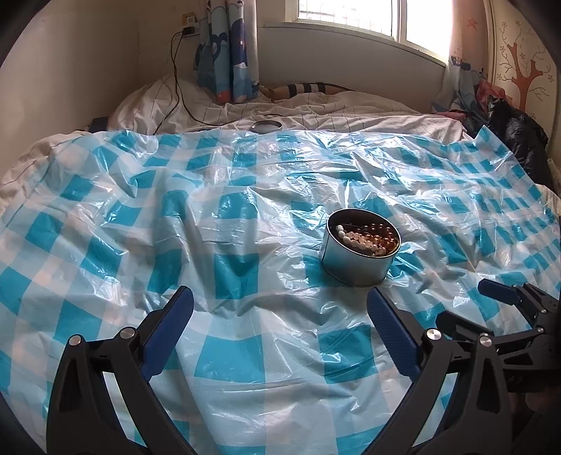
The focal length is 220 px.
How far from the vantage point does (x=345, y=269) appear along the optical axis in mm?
236

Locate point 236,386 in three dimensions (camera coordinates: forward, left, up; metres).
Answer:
(0.133, 0.033, -0.123)

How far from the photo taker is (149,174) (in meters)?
0.381

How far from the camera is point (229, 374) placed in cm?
14.4

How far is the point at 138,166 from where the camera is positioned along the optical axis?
1.329 ft

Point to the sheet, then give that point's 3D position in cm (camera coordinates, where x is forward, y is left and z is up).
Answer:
(245,368), at (15.4, 2.8, -11.8)

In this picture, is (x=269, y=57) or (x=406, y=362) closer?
(x=406, y=362)

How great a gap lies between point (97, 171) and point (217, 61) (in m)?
0.630

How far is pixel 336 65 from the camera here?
831 mm

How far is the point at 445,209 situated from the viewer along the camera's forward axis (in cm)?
32.9

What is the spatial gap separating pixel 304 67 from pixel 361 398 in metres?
1.166

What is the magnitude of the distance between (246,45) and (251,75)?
14.4 cm

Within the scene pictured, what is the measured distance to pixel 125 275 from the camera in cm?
23.8

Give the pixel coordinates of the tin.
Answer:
(354,267)

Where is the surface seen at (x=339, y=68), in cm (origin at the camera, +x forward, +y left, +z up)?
(84.1, -30.5, 80.4)

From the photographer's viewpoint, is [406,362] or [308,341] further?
[308,341]

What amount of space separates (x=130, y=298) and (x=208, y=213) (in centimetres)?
16.2

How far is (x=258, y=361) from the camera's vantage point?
163 millimetres

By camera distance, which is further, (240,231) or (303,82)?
(303,82)
